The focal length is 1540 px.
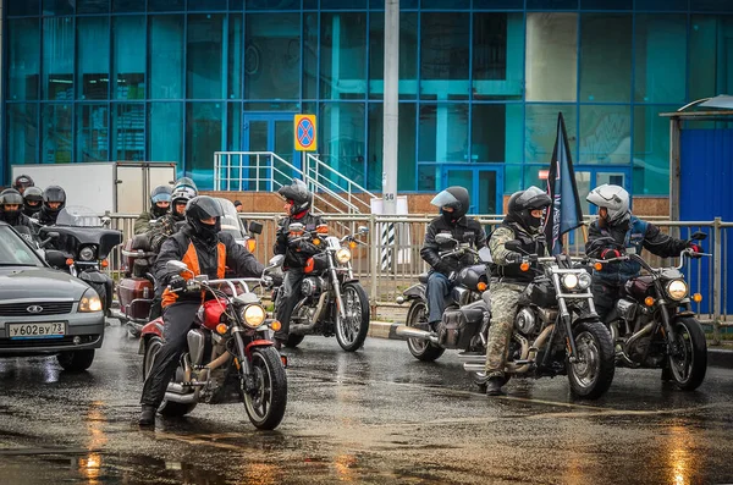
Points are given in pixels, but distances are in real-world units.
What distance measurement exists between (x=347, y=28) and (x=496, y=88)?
188 inches

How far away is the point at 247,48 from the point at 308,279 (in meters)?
29.7

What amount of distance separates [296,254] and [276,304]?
1.97 feet

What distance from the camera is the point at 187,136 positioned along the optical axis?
46688 millimetres

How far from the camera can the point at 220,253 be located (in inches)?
455

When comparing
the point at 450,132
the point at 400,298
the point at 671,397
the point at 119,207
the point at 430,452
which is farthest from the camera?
the point at 450,132

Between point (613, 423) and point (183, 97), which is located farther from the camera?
point (183, 97)

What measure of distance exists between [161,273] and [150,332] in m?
0.81

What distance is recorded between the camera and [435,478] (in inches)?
352

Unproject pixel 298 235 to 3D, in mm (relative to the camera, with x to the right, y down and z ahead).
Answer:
(-756, -82, 17141)

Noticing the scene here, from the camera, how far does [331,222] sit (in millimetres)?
21734

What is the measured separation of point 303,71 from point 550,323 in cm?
3322

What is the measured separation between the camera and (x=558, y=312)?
1318 centimetres

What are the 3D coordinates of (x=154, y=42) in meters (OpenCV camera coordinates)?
(-6.46, -6.11, 46.84)

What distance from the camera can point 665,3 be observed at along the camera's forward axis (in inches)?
1742

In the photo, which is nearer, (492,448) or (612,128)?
(492,448)

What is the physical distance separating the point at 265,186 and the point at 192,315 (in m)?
33.9

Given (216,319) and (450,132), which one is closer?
(216,319)

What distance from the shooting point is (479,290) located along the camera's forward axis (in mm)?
14438

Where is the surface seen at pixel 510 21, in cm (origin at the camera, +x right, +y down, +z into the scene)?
(420, -647, 4494)

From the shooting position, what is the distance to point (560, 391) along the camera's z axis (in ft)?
44.5

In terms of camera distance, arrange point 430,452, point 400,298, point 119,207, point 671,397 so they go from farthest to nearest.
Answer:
point 119,207, point 400,298, point 671,397, point 430,452

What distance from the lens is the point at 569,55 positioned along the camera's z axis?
4472 centimetres
